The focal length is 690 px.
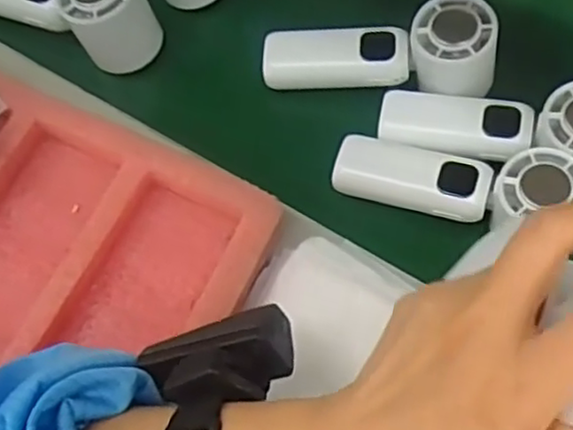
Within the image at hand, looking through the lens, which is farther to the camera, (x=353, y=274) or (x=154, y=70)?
(x=154, y=70)

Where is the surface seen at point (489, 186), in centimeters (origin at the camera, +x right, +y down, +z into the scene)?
(12.6, -1.7, 42.3)

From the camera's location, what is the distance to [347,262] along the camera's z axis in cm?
41.7

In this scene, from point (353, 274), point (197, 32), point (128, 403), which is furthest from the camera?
point (197, 32)

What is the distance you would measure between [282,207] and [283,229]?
1.7 centimetres

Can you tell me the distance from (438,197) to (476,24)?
0.377ft

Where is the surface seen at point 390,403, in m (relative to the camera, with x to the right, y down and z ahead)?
(0.038, 0.069, 0.248)

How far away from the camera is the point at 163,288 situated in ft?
1.402

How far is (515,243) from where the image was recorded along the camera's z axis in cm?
23.3

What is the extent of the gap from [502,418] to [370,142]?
261mm

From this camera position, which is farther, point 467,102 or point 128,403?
point 467,102

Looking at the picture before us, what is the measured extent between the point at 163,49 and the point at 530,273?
36.7 cm

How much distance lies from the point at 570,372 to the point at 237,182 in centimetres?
26.2

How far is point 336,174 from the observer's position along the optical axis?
0.447 metres

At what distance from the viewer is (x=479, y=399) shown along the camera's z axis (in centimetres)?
22.1

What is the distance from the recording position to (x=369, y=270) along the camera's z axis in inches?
16.33

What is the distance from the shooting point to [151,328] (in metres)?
0.419

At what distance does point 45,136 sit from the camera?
46.1 centimetres

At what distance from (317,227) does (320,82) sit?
102mm

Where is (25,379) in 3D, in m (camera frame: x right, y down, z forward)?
(-0.113, 0.072, 0.305)

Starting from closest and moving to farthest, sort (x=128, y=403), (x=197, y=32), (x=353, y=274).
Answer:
(x=128, y=403), (x=353, y=274), (x=197, y=32)

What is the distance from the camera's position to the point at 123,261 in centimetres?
43.1
